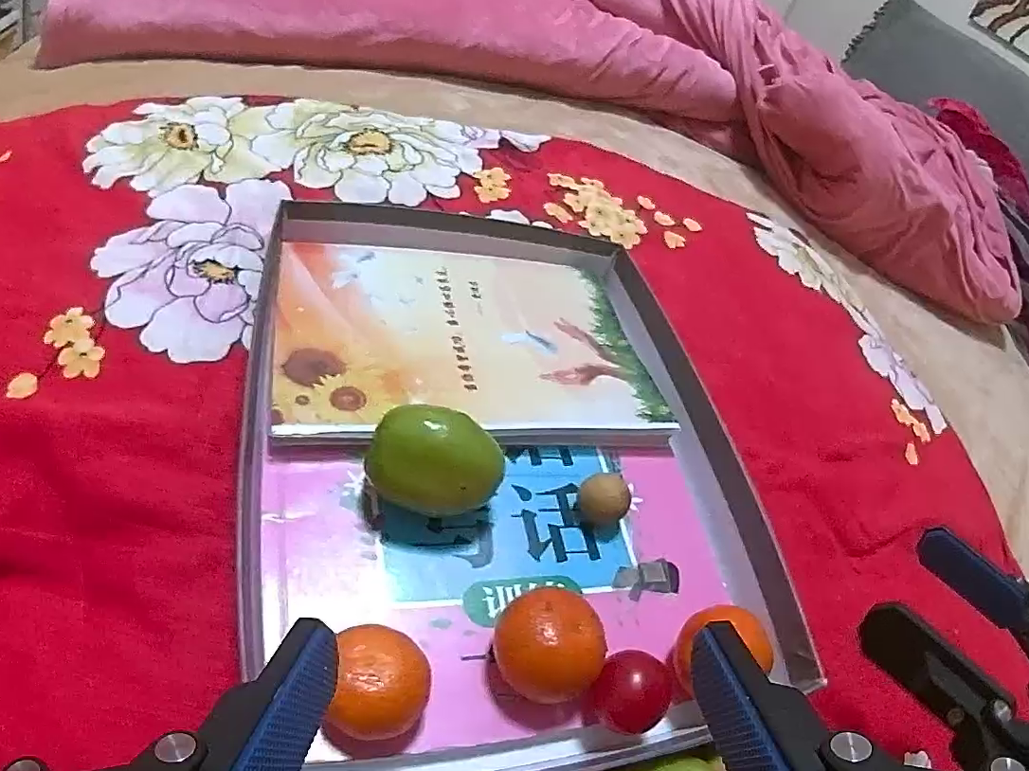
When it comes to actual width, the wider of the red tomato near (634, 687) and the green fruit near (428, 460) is the green fruit.
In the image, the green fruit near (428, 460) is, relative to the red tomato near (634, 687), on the left.
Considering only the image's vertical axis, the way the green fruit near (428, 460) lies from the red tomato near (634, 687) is up.
